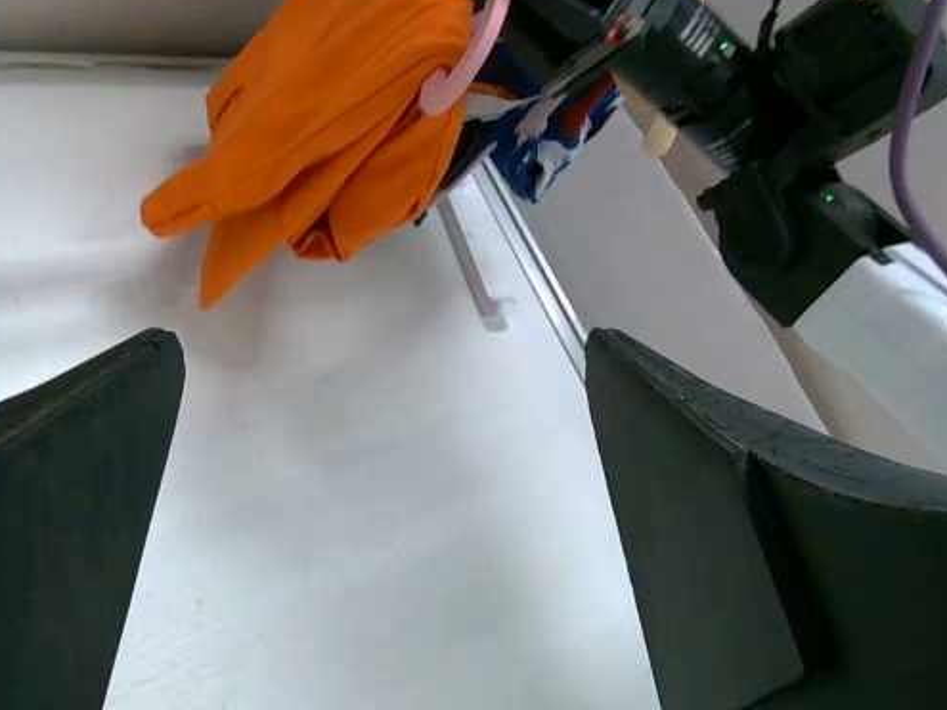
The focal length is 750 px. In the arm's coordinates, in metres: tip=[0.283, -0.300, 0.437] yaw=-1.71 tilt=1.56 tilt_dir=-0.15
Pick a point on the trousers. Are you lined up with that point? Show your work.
Trousers: at (339, 100)
Going straight down, the gripper lands at: (64, 677)
Offset right in the picture ~ 0.049 m
Offset up in the picture ~ 0.278 m
Picture right, in the arm's axes = (cos(yaw), sin(yaw)) = (cos(-1.71), sin(-1.71)) = (-0.139, -0.990)
Picture up, in the arm's axes = (-sin(yaw), cos(yaw)) = (0.990, -0.139)
Move = offset right * picture right + offset up * picture up = 0.049 * (-0.139, -0.990) + 0.278 * (0.990, -0.139) = (0.268, -0.087) m
Goal = tip + move = (0.283, -0.300) + (0.268, -0.087) = (0.551, -0.387) m
Distance to move = sqrt(0.268**2 + (-0.087)**2) = 0.282 m
Lined up (within 0.02 m)? 0.282 >= 0.02, so no
